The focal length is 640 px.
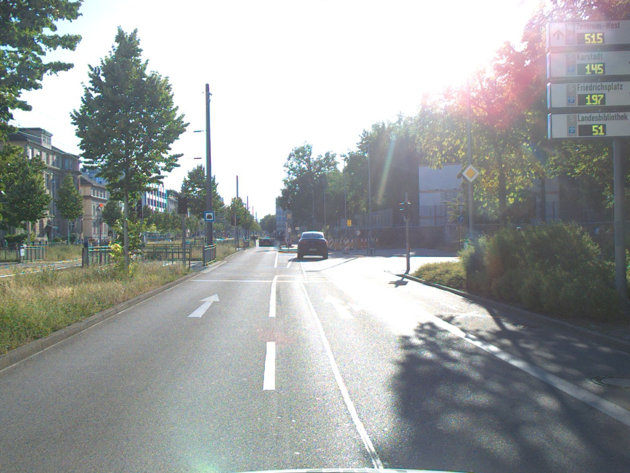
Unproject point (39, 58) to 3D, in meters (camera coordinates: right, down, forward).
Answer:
(-4.43, -2.72, 10.27)

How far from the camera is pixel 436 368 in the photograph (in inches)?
294

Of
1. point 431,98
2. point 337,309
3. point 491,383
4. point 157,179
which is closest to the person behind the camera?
point 491,383

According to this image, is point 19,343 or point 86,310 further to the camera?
point 86,310

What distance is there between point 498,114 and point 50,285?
15.6 meters

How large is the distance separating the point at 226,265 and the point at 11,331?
2421 centimetres

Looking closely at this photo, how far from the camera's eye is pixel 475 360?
8091 millimetres

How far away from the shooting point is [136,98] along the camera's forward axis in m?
19.2

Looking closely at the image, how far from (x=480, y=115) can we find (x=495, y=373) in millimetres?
18818

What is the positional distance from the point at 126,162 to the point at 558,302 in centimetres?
1309

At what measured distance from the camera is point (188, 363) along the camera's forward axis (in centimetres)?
780

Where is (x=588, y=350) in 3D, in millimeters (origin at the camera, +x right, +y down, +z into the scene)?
(3825, 1517, 8863)

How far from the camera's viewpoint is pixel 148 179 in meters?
19.6

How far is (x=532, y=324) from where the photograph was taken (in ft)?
38.5

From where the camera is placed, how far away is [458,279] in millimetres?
19255

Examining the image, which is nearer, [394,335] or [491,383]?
[491,383]

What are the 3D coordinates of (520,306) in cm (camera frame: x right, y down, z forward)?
(441, 143, 1360)

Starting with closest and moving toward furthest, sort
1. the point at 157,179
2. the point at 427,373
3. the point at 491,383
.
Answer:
the point at 491,383 < the point at 427,373 < the point at 157,179

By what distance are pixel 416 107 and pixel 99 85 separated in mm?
11185

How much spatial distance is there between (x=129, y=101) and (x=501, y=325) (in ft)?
41.8

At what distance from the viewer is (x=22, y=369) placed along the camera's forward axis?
7273 millimetres

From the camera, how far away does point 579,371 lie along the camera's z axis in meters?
7.34
